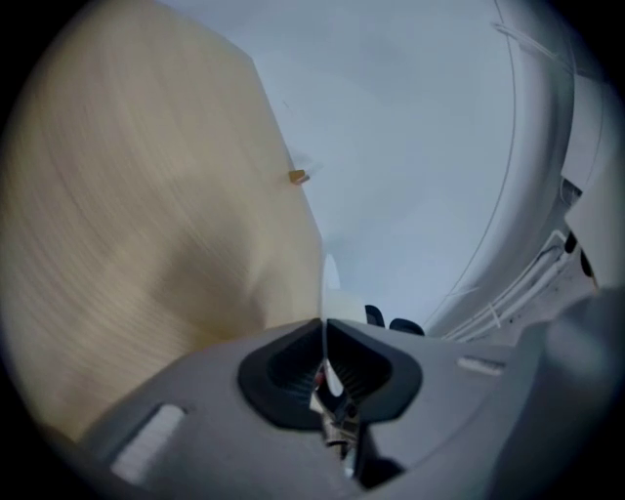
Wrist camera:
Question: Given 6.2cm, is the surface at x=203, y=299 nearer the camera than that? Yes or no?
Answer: No.

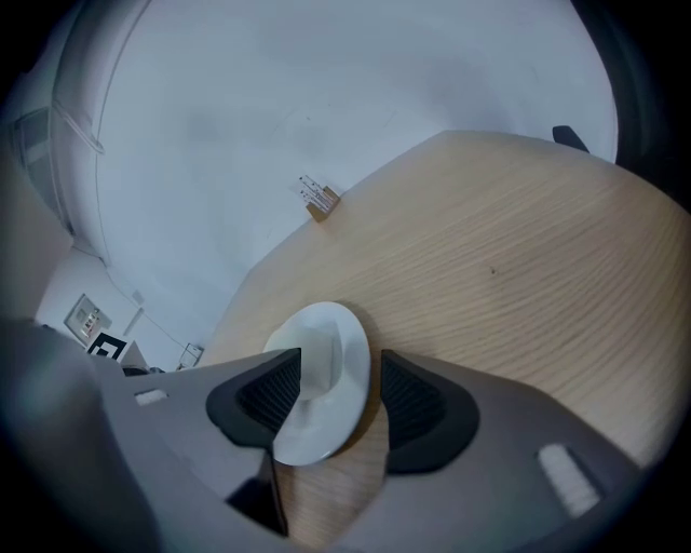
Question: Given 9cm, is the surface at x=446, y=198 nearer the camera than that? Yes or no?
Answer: No.

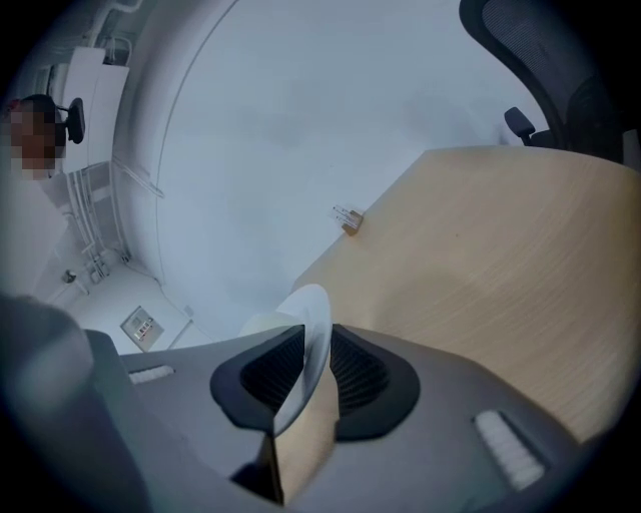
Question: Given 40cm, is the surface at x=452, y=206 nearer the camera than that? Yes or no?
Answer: Yes.

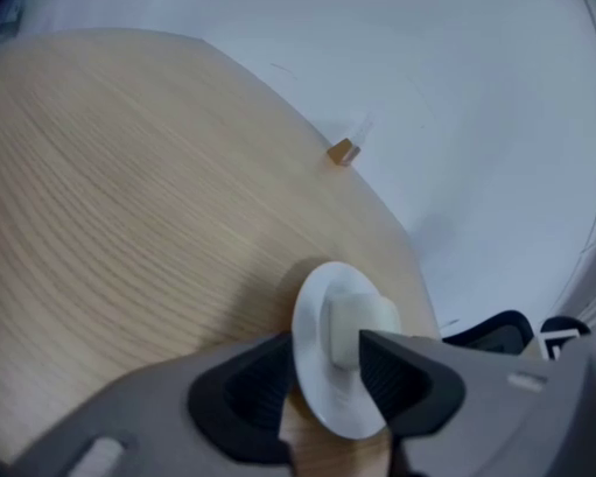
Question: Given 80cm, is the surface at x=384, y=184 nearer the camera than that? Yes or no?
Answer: Yes.

